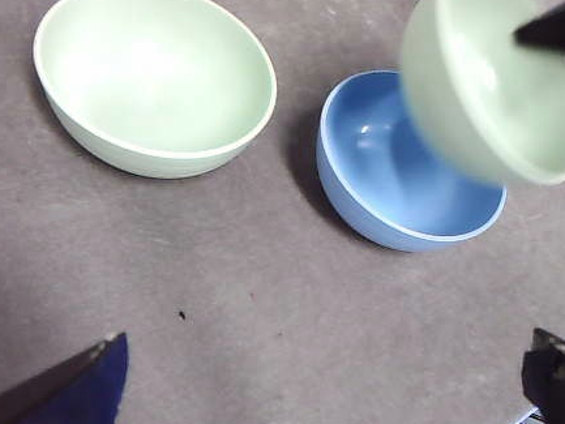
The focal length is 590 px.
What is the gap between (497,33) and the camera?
0.387m

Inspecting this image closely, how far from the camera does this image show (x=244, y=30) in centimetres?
39.4

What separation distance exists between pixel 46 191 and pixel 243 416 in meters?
0.171

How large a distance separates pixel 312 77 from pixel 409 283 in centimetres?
18.4

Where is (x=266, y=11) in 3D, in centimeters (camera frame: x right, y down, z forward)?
(-1.2, -16.5, 49.7)

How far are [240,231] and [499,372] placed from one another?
7.67 inches

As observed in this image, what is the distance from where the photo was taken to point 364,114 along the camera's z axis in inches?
16.79

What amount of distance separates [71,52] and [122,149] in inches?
3.44

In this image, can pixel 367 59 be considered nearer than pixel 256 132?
No

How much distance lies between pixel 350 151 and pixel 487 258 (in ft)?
0.428

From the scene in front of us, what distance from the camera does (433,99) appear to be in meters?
0.308

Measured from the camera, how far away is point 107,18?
0.386 meters

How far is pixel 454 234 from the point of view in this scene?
0.377 m

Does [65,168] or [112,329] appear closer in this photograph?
[112,329]

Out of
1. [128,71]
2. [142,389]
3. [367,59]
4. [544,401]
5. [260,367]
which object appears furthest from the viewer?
[367,59]

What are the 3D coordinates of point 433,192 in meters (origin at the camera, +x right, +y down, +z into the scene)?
(0.110, -0.014, 0.425)

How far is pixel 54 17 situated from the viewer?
0.351 metres

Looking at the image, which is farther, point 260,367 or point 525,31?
point 525,31

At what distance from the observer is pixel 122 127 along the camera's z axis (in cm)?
39.2

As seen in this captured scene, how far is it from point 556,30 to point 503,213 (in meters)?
0.157

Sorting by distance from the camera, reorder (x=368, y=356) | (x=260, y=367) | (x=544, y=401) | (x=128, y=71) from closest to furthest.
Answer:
(x=544, y=401)
(x=260, y=367)
(x=368, y=356)
(x=128, y=71)

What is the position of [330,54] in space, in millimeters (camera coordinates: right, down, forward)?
(40, -131, 495)

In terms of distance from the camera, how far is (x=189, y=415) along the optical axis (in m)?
0.312
